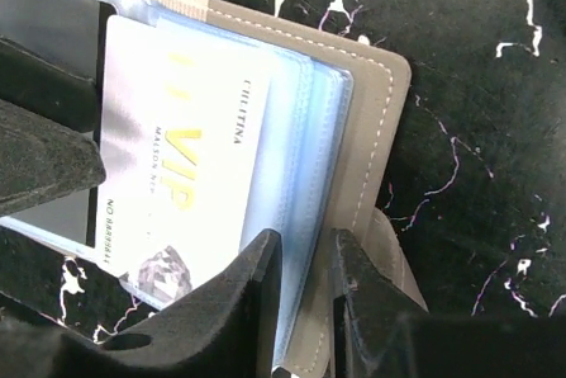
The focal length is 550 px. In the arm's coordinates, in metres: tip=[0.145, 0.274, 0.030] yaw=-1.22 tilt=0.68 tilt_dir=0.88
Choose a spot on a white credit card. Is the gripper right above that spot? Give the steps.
White credit card: at (185, 85)
Spot straight below the gripper: (307, 236)
Offset right in the image ~ -0.035 m
Offset up in the image ~ 0.041 m
Image right, in the arm's axes = (cos(yaw), sin(yaw)) = (cos(-1.22), sin(-1.22)) = (0.344, -0.939)
Image up, in the arm's axes = (-sin(yaw), cos(yaw)) = (0.939, 0.344)
Move = offset right * image right + offset up * image up = -0.035 * (0.344, -0.939) + 0.041 * (0.939, 0.344) = (0.026, 0.047) m
New position = tip + move = (0.145, 0.274) + (0.026, 0.047) = (0.171, 0.321) m
Length of the move = sqrt(0.026**2 + 0.047**2) = 0.054 m
Lined up (within 0.02 m)? 0.054 >= 0.02, so no
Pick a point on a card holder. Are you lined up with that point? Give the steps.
Card holder: at (379, 70)
Spot straight below the gripper: (307, 236)
Offset right in the image ~ 0.017 m
Offset up in the image ~ 0.046 m
Image right, in the arm's axes = (cos(yaw), sin(yaw)) = (cos(-1.22), sin(-1.22)) = (0.344, -0.939)
Image up, in the arm's axes = (-sin(yaw), cos(yaw)) = (0.939, 0.344)
Move = offset right * image right + offset up * image up = 0.017 * (0.344, -0.939) + 0.046 * (0.939, 0.344) = (0.049, 0.000) m
New position = tip + move = (0.145, 0.274) + (0.049, 0.000) = (0.194, 0.274) m
Length of the move = sqrt(0.049**2 + 0.000**2) = 0.049 m
Lined up (within 0.02 m)? 0.049 >= 0.02, so no
